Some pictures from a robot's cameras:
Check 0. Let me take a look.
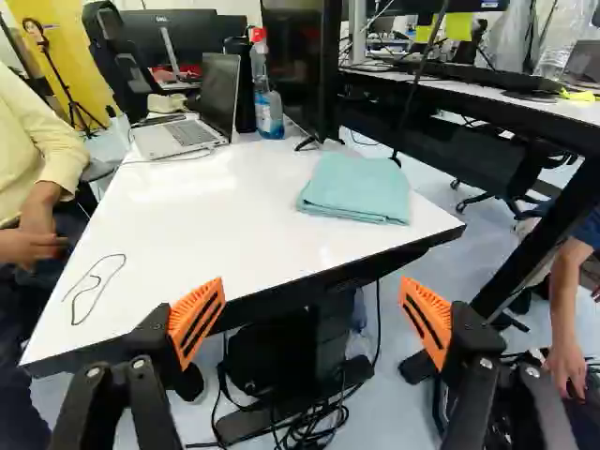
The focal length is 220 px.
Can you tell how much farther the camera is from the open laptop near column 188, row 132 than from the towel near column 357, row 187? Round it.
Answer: Around 28 cm deeper.
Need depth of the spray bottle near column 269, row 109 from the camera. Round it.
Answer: Estimated at 65 cm.
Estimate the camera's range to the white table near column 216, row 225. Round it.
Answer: I'd say 36 cm.
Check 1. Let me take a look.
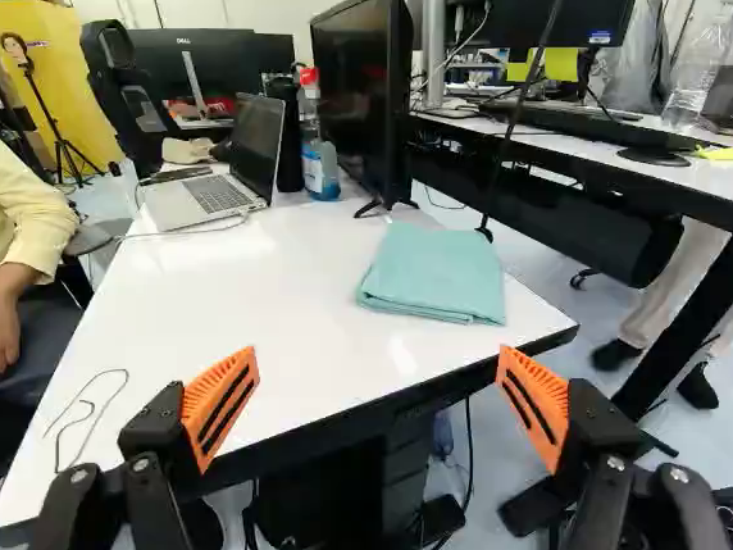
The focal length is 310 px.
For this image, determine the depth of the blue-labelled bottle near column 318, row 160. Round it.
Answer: The depth is 70 cm.
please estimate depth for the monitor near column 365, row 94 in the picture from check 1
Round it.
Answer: Depth: 58 cm.
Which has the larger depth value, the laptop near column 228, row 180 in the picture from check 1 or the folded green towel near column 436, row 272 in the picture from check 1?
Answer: The laptop is the farther one.
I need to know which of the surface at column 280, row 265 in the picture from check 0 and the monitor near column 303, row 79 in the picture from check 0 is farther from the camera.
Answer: The monitor near column 303, row 79 in the picture from check 0 is farther.
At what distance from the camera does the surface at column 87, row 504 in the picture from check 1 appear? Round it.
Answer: Maybe 9 cm.
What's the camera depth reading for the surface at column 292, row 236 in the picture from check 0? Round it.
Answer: Roughly 34 cm.
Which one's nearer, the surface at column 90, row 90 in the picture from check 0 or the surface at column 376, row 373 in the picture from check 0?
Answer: Going with the surface at column 376, row 373 in the picture from check 0.
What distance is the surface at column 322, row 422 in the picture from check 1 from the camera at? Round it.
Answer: That's 27 cm.
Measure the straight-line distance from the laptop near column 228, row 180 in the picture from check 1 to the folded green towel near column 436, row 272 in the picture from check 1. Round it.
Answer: About 67 cm apart.
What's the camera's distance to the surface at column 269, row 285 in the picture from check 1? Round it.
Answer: The depth is 45 cm.
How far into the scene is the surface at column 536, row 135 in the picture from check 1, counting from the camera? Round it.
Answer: 56 cm from the camera.
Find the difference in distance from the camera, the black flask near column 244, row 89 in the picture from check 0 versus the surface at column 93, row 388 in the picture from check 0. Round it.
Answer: That's about 58 cm.
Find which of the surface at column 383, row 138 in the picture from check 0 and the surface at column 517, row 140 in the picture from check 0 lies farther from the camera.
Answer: The surface at column 383, row 138 in the picture from check 0 sits farther back.
